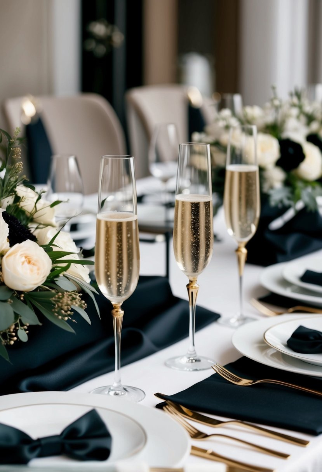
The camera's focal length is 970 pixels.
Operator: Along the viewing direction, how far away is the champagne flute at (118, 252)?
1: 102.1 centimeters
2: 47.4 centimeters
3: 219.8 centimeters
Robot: 1
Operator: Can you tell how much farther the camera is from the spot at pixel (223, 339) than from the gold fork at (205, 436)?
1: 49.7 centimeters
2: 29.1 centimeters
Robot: 2
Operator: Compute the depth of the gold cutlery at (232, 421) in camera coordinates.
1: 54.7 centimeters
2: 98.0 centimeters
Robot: 2
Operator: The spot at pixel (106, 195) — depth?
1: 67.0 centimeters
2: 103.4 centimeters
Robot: 2
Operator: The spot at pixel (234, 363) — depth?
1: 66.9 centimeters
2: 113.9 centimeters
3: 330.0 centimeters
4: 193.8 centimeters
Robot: 2
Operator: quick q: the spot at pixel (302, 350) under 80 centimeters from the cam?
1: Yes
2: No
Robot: 2
